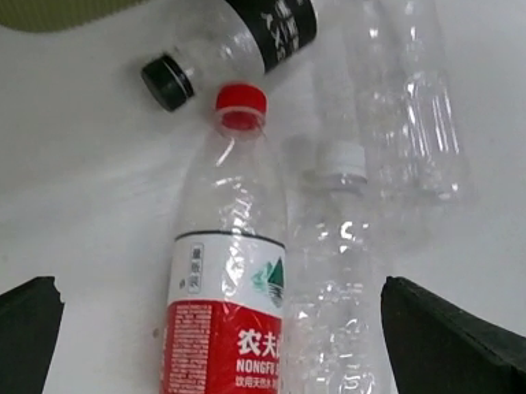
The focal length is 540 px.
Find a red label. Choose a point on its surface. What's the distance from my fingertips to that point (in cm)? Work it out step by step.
Where the fingertips would meet: at (218, 287), depth ~ 14.9 cm
Red label: at (222, 344), depth ~ 26.5 cm
Forward = object depth - fingertip depth = 26.5 - 14.9 = 11.6 cm
Right of the fingertips ~ -0.3 cm
Down from the fingertips ~ 4.1 cm
Straight-line distance = sqrt(forward**2 + right**2 + down**2) = sqrt(11.6**2 + (-0.3)**2 + 4.1**2) = 12.3 cm
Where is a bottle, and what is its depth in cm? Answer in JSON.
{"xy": [218, 382], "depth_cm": 26.0}
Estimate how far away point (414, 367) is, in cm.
12.4
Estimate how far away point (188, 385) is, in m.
0.263
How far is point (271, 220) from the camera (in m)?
0.299
